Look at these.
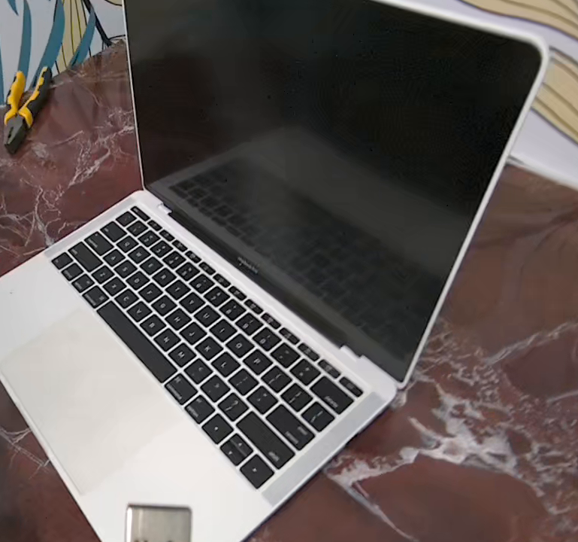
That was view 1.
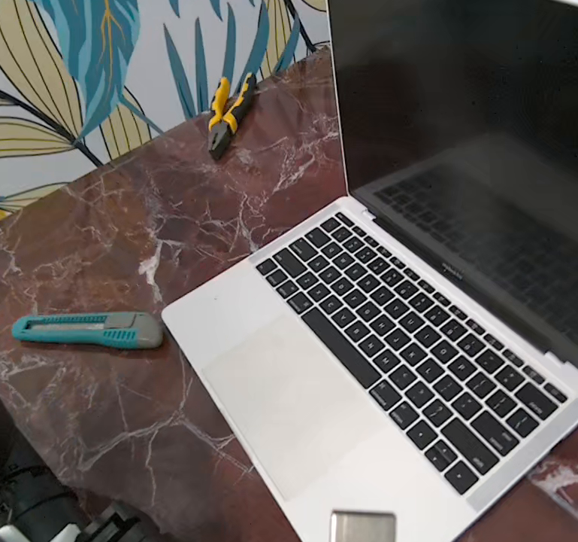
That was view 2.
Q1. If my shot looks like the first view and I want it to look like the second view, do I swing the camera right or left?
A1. left

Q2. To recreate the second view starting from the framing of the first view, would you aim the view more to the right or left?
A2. left

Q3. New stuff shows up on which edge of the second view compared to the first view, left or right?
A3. left

